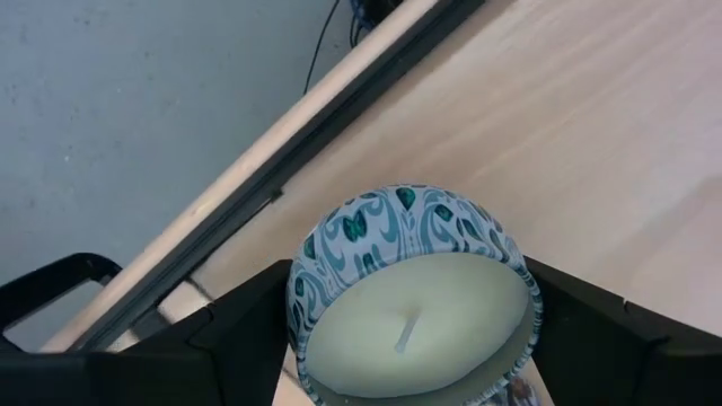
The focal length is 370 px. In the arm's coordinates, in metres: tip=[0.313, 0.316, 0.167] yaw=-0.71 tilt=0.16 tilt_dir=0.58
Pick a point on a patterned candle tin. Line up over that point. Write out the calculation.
Patterned candle tin: pixel (412, 296)
Going straight down, the gripper lands at: (397, 270)
Gap right in the image: about 0.000 m
Gap up in the image: about 0.003 m
Image right, in the arm's axes = (cos(yaw), sin(yaw)) = (cos(-0.71), sin(-0.71)) = (0.758, -0.652)
Image up, in the arm's axes = (-sin(yaw), cos(yaw)) = (0.652, 0.758)
Move = gap right * image right + gap up * image up = 0.000 * (0.758, -0.652) + 0.003 * (0.652, 0.758) = (0.002, 0.002) m
New position = tip + move = (0.313, 0.316) + (0.002, 0.002) = (0.315, 0.318) m
Distance to move = sqrt(0.002^2 + 0.002^2) = 0.003 m
Lined up to begin with (within 0.02 m)? 0.003 < 0.02, so yes
